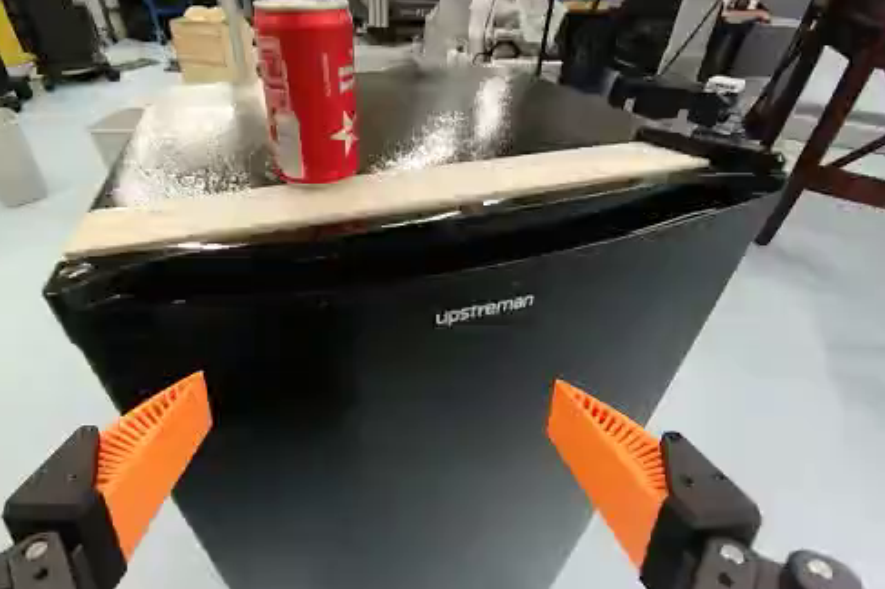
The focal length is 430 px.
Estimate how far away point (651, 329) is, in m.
0.36
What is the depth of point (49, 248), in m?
1.74
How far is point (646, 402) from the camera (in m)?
0.44
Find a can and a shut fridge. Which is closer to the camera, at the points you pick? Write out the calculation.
Can: pixel (308, 99), depth ≈ 25.6 cm
Shut fridge: pixel (513, 108), depth ≈ 44.1 cm
Comparison: 25.6 < 44.1
Closer: can
